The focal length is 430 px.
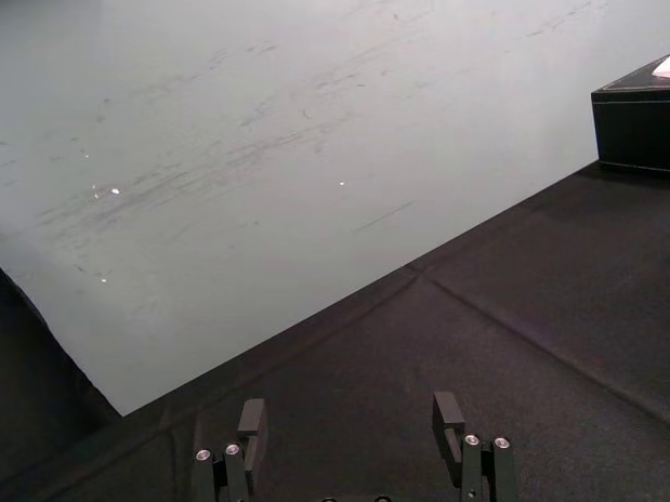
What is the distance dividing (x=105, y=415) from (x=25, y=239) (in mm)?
297

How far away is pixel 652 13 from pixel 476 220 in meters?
0.501

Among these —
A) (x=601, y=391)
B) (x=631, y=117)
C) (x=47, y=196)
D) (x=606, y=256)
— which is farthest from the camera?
(x=47, y=196)

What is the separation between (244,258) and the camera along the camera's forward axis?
706mm

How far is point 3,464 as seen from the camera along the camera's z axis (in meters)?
0.565

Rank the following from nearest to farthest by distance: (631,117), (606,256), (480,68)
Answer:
(606,256) < (631,117) < (480,68)

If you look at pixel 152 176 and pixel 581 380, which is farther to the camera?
pixel 152 176

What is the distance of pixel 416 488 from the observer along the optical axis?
11.57 inches

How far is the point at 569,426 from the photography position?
0.275 m

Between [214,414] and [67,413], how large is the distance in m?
0.303

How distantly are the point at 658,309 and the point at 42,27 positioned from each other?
0.743 m

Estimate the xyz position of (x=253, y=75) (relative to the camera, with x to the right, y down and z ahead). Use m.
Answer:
(-0.119, -0.259, 0.629)

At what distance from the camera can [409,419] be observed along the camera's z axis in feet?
1.173

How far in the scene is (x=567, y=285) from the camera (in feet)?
1.324

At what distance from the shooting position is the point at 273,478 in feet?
1.189

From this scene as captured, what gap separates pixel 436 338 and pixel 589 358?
0.148 metres

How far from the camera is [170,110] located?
61.0cm

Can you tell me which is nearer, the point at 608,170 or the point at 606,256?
the point at 606,256

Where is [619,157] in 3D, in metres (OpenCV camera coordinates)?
(0.353, -0.116, 0.528)

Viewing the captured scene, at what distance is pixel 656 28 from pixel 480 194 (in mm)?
462

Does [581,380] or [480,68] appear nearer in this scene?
[581,380]

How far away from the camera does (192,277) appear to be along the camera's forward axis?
690mm

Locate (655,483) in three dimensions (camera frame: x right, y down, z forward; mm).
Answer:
(162, 118, 217)
